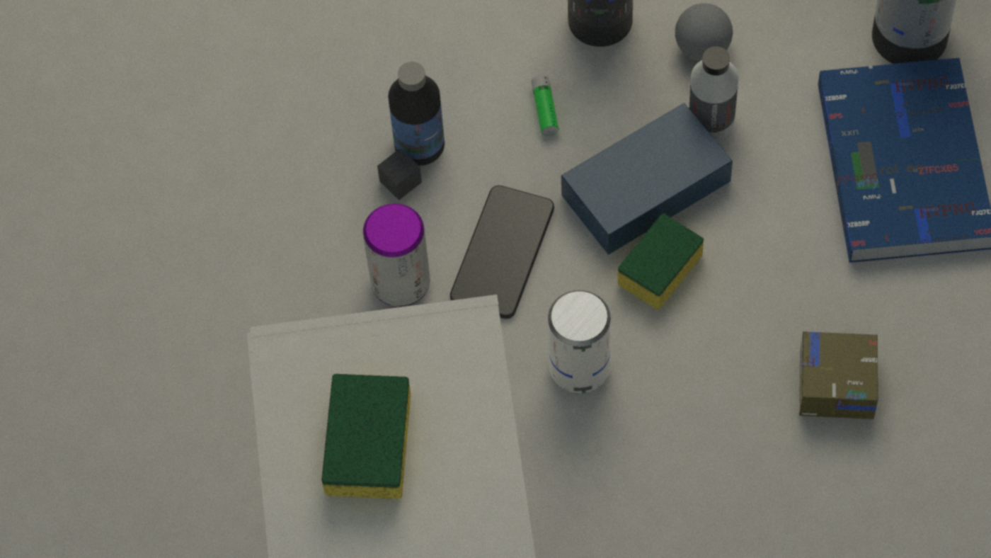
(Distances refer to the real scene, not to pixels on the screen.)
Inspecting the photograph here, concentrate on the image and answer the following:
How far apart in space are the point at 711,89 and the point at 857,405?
39.1 cm

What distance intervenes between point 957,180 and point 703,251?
0.293 metres

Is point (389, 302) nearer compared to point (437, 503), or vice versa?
point (437, 503)

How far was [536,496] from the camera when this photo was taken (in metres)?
2.750

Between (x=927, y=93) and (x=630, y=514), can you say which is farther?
(x=927, y=93)

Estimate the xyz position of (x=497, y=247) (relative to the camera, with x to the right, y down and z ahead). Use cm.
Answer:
(0.3, -3.5, 288.5)

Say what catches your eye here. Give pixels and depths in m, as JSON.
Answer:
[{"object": "book", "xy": [905, 160], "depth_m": 2.896}, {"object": "box", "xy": [646, 178], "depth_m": 2.877}]

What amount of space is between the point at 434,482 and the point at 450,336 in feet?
0.464

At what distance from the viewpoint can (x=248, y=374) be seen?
9.282 ft

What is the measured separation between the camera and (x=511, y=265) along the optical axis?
2.873 m

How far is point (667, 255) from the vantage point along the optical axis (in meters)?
2.839

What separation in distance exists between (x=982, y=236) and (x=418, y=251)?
62.1 centimetres

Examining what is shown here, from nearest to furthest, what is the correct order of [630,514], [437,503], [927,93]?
1. [437,503]
2. [630,514]
3. [927,93]

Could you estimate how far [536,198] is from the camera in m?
2.913

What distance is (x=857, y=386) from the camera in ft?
9.012

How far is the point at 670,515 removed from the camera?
107.66 inches

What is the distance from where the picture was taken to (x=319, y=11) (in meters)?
3.053

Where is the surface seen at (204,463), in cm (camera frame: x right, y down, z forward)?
(-31.2, 19.8, 278.1)
